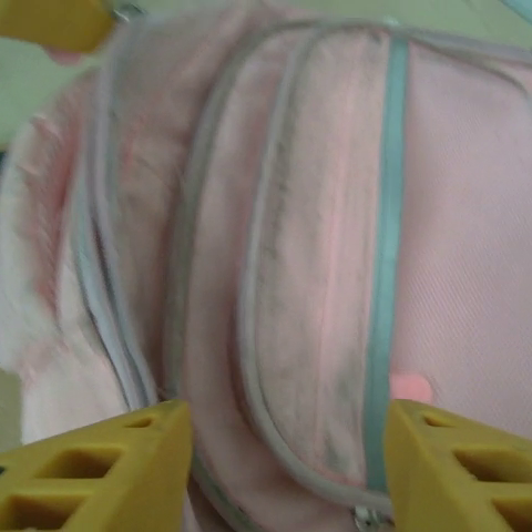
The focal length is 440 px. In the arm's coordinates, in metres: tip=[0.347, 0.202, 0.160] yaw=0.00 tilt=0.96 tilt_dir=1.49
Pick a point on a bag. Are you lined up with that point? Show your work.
Bag: pixel (377, 255)
Spot straight below the gripper: (268, 448)
Error right in the image ≈ 0.042 m
Error up in the image ≈ 0.074 m
Image right, in the arm's axes = (cos(yaw), sin(yaw)) = (cos(0.00), sin(0.00)) = (1.000, 0.000)
Image up, in the arm's axes = (-sin(yaw), cos(yaw)) = (0.000, 1.000)
Move = error right × image right + error up × image up = 0.042 × (1.000, 0.000) + 0.074 × (0.000, 1.000) = (0.042, 0.074) m
Goal = tip + move = (0.347, 0.202) + (0.042, 0.074) = (0.389, 0.276) m
Distance to move = √(0.042² + 0.074²) = 0.085 m
Lined up (within 0.02 m)? 0.085 ≥ 0.02, so no
